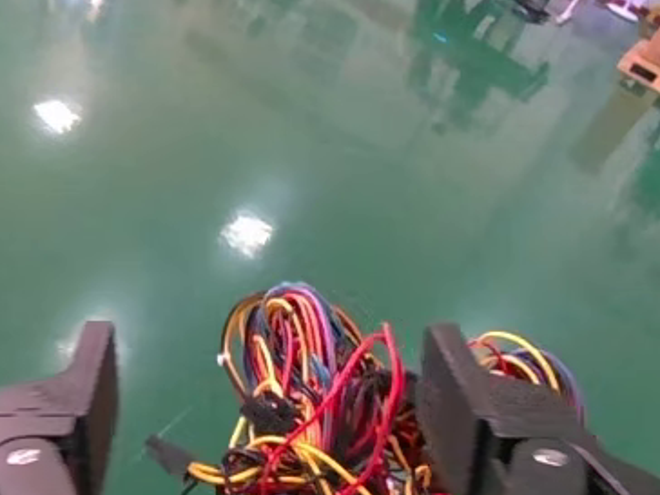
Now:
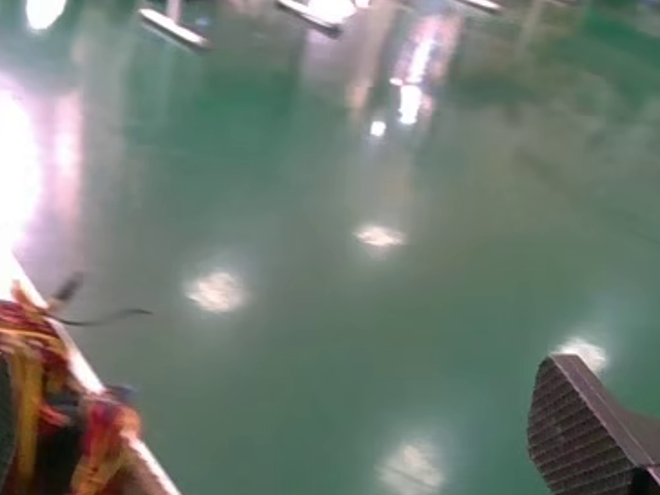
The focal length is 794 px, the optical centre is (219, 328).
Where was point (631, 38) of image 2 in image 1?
out of view
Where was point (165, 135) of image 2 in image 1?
out of view
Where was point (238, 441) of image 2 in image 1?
out of view
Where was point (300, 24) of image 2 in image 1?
out of view
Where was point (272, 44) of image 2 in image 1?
out of view
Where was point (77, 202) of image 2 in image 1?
out of view
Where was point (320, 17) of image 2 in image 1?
out of view
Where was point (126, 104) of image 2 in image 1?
out of view
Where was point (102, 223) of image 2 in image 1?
out of view
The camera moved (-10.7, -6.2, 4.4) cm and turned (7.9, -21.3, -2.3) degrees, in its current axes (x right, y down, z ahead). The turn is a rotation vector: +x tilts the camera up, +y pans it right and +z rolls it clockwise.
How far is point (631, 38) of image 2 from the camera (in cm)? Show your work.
Match in image 1: out of view, so can't triangulate
Estimated depth: about 556.5 cm
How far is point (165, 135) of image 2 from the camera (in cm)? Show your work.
Match in image 1: out of view, so can't triangulate
Estimated depth: about 320.1 cm
